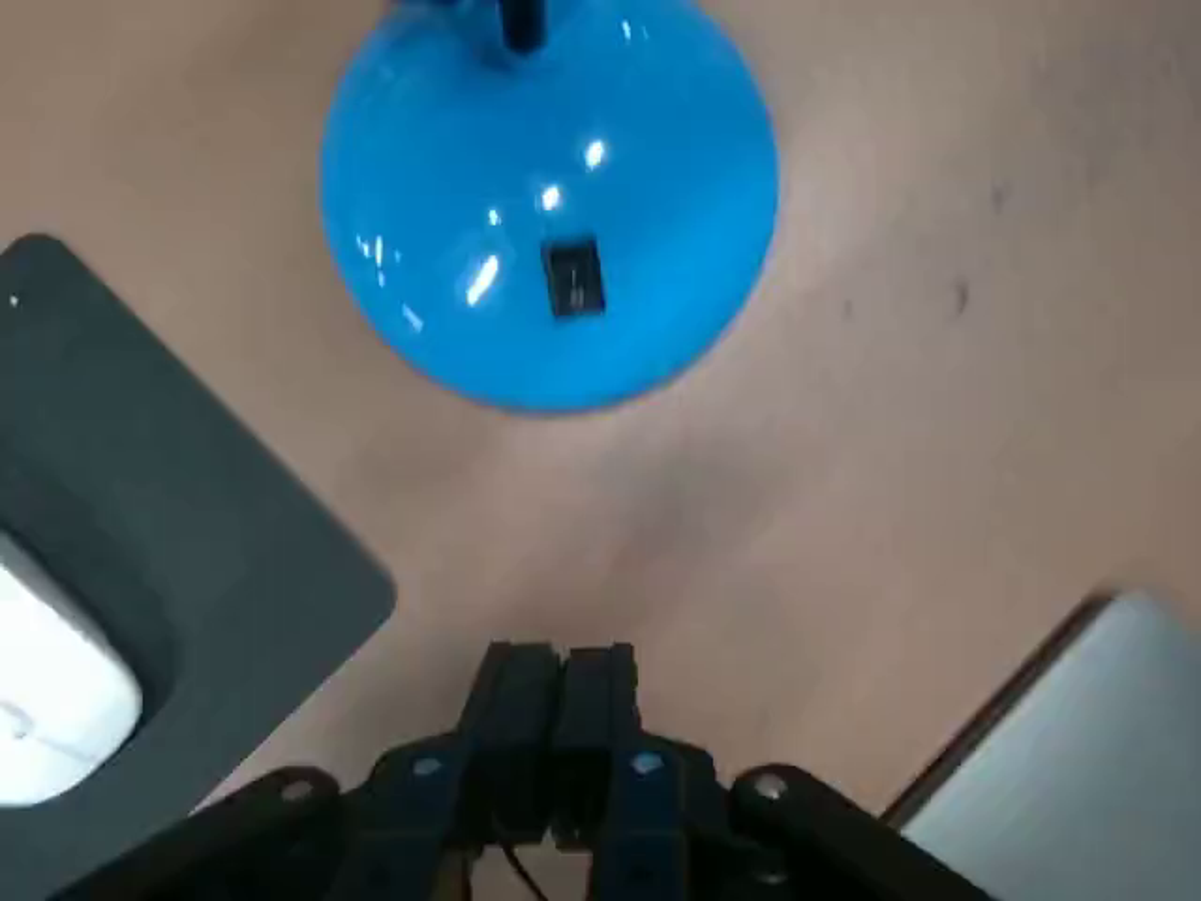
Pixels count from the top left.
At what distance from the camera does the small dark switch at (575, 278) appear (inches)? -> 8.4 inches
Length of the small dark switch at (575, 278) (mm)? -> 22 millimeters
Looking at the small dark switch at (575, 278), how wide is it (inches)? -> 0.6 inches
